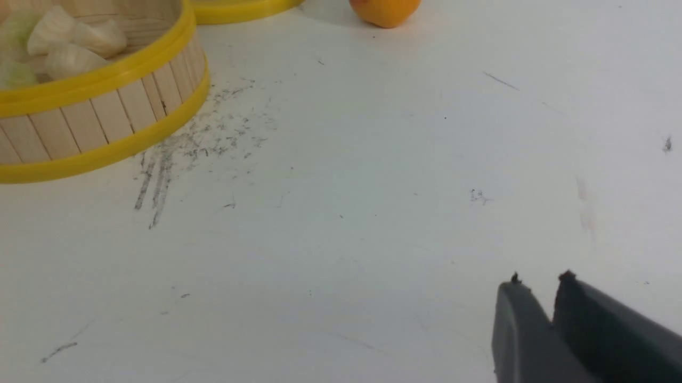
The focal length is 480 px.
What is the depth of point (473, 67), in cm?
43.3
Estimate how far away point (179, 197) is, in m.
0.320
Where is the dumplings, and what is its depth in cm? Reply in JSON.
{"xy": [70, 59], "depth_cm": 38.3}
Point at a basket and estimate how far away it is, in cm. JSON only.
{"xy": [107, 114], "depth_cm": 32.3}
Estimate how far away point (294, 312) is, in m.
0.251
